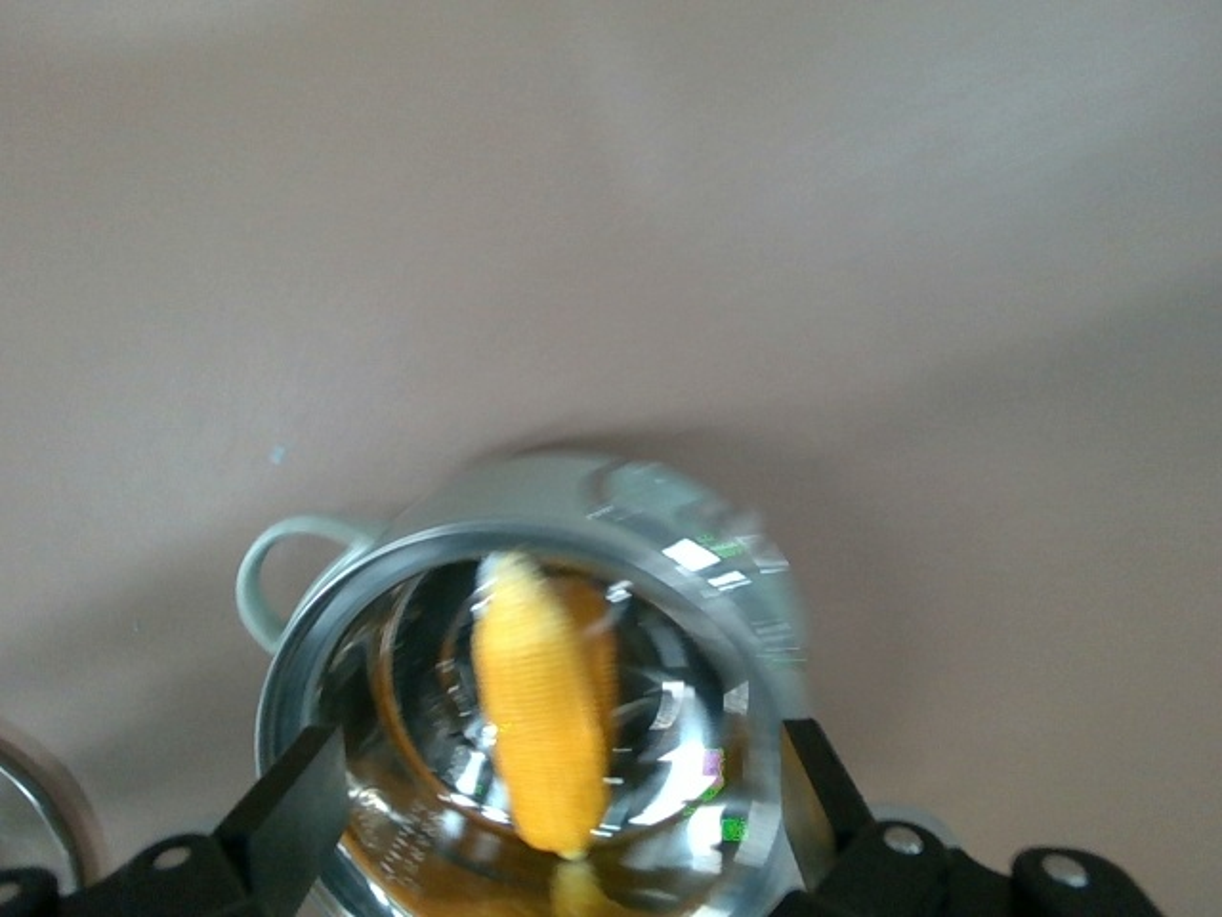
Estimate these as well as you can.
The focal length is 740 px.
Operator: the corn, width
Options: 1.5 cm | 4.7 cm | 2.6 cm
Robot: 4.7 cm
Operator: How far is the corn @ (545, 700) to the pot @ (392, 574)?
Options: 8.7 cm | 16.6 cm
Robot: 8.7 cm
